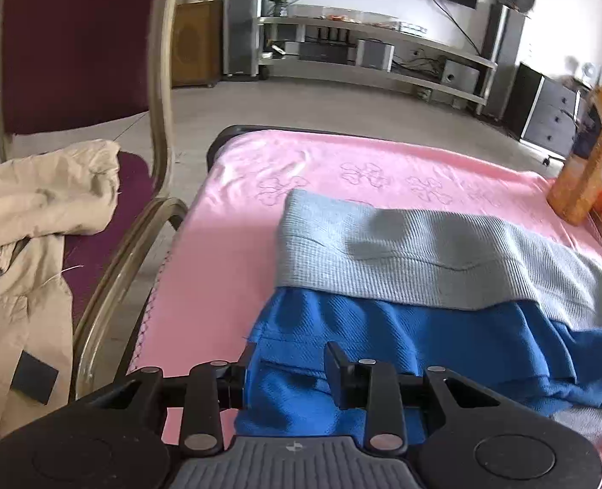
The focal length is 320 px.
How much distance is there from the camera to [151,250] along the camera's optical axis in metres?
0.32

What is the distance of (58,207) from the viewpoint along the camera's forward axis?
7.38 inches

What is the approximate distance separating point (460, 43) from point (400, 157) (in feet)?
7.17

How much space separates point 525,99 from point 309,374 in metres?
2.51

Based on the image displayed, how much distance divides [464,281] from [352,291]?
95 millimetres

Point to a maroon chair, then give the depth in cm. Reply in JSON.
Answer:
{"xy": [80, 49], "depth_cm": 28.7}

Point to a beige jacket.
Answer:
(15, 251)

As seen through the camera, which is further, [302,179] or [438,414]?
[302,179]

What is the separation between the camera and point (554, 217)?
41.1cm

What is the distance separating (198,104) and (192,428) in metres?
1.96

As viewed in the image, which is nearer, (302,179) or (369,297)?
(369,297)

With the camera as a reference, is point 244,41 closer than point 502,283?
No

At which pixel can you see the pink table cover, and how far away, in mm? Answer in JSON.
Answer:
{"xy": [224, 229], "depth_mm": 310}

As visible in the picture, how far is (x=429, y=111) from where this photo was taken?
1940 millimetres

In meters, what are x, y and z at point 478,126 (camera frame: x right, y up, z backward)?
(1.274, 0.880, -1.921)

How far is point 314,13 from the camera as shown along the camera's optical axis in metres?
1.75

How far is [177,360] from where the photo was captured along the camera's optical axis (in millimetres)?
204

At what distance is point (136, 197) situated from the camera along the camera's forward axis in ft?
0.98

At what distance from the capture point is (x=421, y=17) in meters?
1.72

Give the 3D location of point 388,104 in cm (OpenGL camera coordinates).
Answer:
(58.1, 94.5, -191.7)
